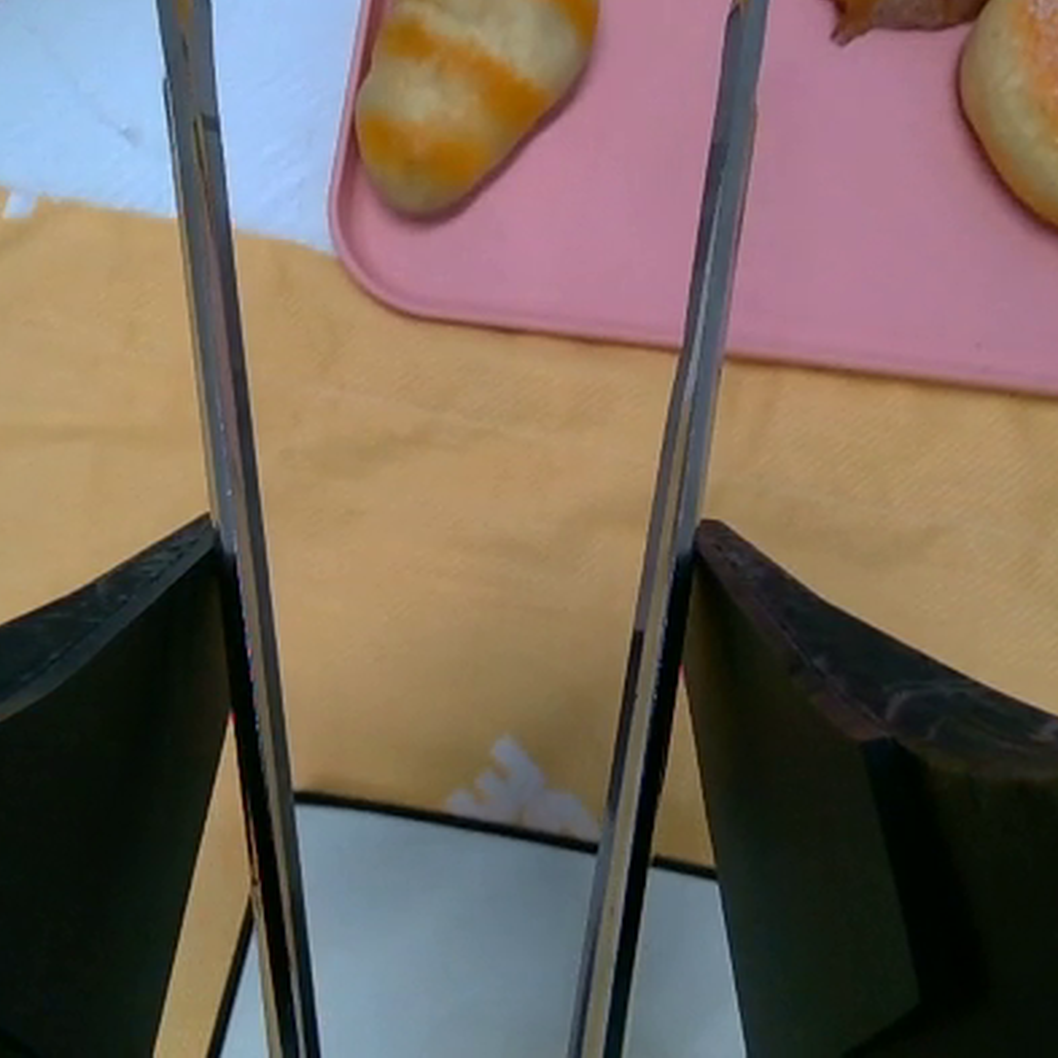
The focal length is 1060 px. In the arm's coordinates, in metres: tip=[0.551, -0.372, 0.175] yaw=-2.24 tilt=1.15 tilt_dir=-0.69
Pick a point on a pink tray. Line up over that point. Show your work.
Pink tray: at (889, 262)
Going straight down, the gripper lands at: (456, 622)
Error right in the picture ≈ 0.131 m
Error up in the picture ≈ 0.107 m
Picture right, in the arm's axes = (cos(yaw), sin(yaw)) = (cos(-2.24), sin(-2.24)) = (-0.620, -0.784)
Picture up, in the arm's axes = (-sin(yaw), cos(yaw)) = (0.784, -0.620)
Move = error right · picture right + error up · picture up = 0.131 · (-0.620, -0.784) + 0.107 · (0.784, -0.620) = (0.003, -0.169) m
Target = tip + move = (0.551, -0.372) + (0.003, -0.169) = (0.554, -0.541) m
Length of the move = √(0.003² + (-0.169)²) = 0.169 m
Already lined up (within 0.02 m)? 0.169 ≥ 0.02, so no
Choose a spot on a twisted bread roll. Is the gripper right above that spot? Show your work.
Twisted bread roll: at (483, 36)
Going straight down, the gripper lands at: (456, 622)
Error right in the picture ≈ 0.006 m
Error up in the picture ≈ 0.159 m
Picture right, in the arm's axes = (cos(yaw), sin(yaw)) = (cos(-2.24), sin(-2.24)) = (-0.620, -0.784)
Picture up, in the arm's axes = (-sin(yaw), cos(yaw)) = (0.784, -0.620)
Move = error right · picture right + error up · picture up = 0.006 · (-0.620, -0.784) + 0.159 · (0.784, -0.620) = (0.121, -0.103) m
Target = tip + move = (0.551, -0.372) + (0.121, -0.103) = (0.672, -0.475) m
Length of the move = √(0.121² + (-0.103)²) = 0.159 m
Lined up (within 0.02 m)? 0.159 ≥ 0.02, so no
